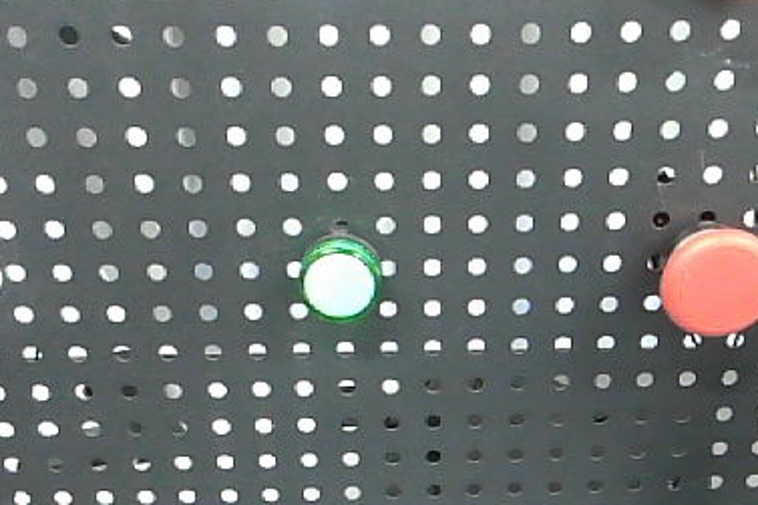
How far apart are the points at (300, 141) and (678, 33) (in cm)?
12.6
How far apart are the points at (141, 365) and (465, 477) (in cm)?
12.8
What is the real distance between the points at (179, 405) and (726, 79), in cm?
22.2
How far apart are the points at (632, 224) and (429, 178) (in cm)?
7.2
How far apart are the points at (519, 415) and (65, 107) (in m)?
0.189
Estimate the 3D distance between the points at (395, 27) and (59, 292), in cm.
14.8
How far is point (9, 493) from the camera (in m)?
0.384
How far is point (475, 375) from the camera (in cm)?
36.4
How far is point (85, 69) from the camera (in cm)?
31.1
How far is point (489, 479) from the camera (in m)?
0.384
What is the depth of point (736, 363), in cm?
36.6
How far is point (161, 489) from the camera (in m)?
0.380
